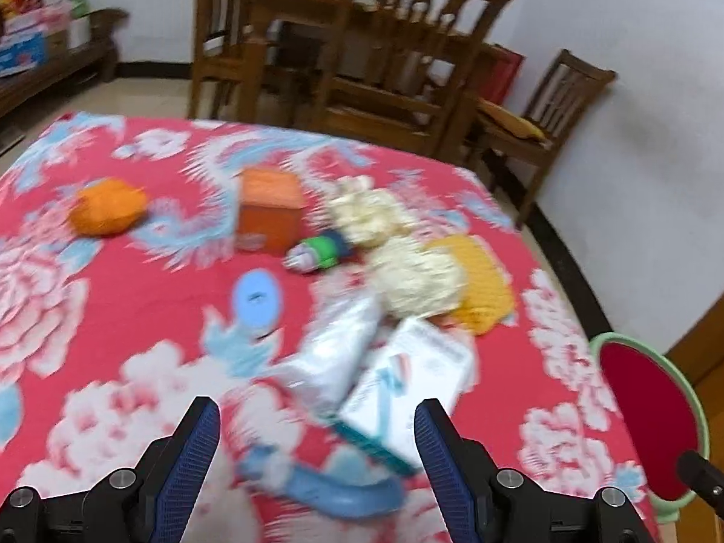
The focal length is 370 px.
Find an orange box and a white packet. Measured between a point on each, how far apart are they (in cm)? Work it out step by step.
Orange box: at (269, 210), depth ≈ 23.6 cm
White packet: at (344, 346), depth ≈ 19.3 cm
Offset across the image ≈ 9.5 cm
Depth offset = 23.6 - 19.3 = 4.3 cm
Straight-line distance = sqrt(offset across the image^2 + depth offset^2) = sqrt(9.5^2 + 4.3^2) = 10.4 cm
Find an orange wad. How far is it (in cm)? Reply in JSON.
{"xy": [107, 207], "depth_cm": 22.9}
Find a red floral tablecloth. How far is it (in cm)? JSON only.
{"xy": [98, 352], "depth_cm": 18.1}
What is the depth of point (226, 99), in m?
1.751
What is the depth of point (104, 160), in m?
0.305
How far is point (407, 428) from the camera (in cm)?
17.4
